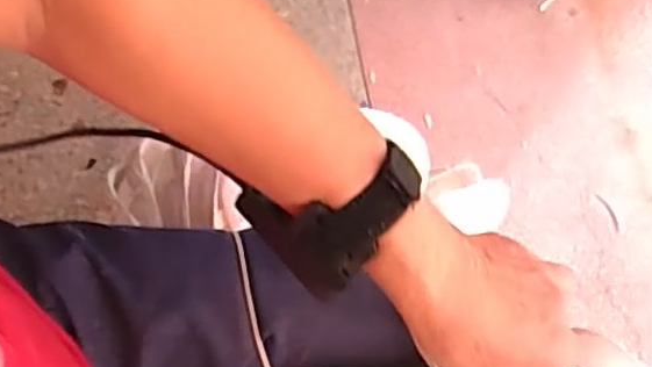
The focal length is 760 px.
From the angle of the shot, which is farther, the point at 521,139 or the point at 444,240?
the point at 521,139

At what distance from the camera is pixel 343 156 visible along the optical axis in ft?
0.977

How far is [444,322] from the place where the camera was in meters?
0.330

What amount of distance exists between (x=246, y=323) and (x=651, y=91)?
760mm

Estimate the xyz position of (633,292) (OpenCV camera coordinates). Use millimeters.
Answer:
(381, 136, 931)

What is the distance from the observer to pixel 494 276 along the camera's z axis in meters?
0.347

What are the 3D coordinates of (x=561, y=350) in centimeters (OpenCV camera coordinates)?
(11.1, 7.9, 35.0)

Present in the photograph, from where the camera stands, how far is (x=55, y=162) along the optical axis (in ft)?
3.209

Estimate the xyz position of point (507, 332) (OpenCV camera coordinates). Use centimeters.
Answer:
(8.2, 6.8, 33.7)

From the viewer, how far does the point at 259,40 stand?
0.912 feet

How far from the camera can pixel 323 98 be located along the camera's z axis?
291 millimetres

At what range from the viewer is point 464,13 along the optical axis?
1.062 metres

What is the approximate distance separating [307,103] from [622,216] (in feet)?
2.517

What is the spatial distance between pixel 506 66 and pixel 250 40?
832 mm

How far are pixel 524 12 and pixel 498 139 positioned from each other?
7.48 inches

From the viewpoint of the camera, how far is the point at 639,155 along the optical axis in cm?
96.5

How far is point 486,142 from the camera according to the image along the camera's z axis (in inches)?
40.27

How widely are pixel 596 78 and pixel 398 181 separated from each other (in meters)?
0.802

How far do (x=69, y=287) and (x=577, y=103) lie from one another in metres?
0.770
